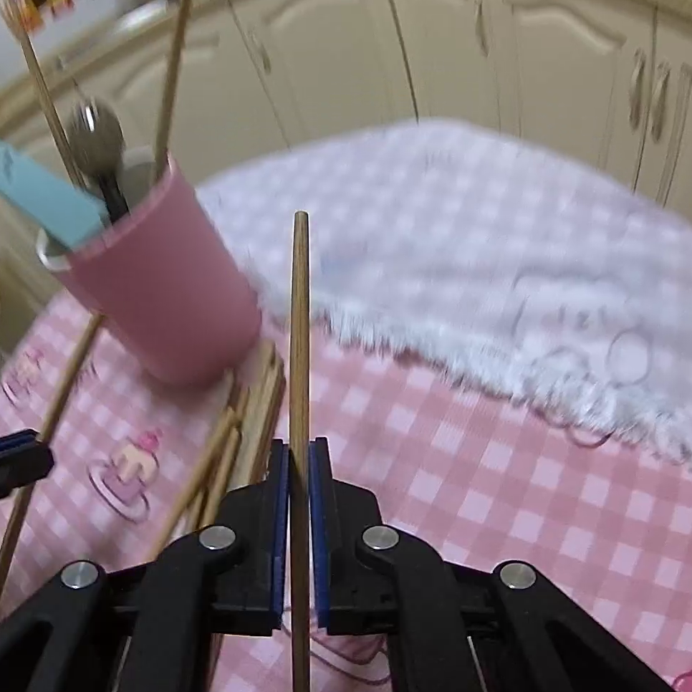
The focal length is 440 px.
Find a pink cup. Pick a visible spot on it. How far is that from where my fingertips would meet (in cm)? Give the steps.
Where the fingertips would meet: at (303, 462), depth ≈ 12.9 cm
Pink cup: at (173, 295), depth ≈ 20.0 cm
Ahead = object depth - fingertip depth = 20.0 - 12.9 = 7.1 cm
Right of the fingertips ≈ -6.0 cm
Down from the fingertips ≈ -5.7 cm
Total distance = √(ahead² + right² + down²) = √(7.1² + (-6.0)² + (-5.7)²) = 10.9 cm
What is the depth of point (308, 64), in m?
1.037
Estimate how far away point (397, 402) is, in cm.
20.6
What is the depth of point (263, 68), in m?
1.007
